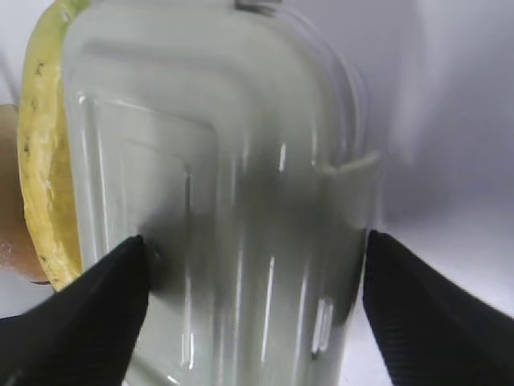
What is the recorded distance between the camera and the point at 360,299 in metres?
0.150

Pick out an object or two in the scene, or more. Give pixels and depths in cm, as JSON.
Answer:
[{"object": "box", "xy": [241, 161], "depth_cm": 9.2}, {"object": "banana", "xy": [39, 176], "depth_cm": 21.5}]

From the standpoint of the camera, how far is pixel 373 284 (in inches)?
4.41

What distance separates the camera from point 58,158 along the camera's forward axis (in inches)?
8.35

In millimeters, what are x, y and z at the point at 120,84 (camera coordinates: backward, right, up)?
(-111, -39, 26)

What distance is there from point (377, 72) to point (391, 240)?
0.174 ft

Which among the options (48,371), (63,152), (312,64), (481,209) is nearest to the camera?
(48,371)

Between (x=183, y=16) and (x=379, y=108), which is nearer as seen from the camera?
(x=183, y=16)

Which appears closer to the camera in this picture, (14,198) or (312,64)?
(312,64)

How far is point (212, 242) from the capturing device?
0.105m

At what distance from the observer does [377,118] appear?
13.0 centimetres

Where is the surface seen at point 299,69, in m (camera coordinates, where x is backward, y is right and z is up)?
(-0.085, 0.009, 0.023)

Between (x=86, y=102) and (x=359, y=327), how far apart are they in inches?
5.00

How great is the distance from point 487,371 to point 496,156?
70 mm

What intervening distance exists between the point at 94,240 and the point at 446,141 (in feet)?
0.395

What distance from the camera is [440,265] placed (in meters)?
0.130

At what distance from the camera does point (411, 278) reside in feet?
0.297

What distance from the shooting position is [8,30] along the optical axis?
0.871 ft
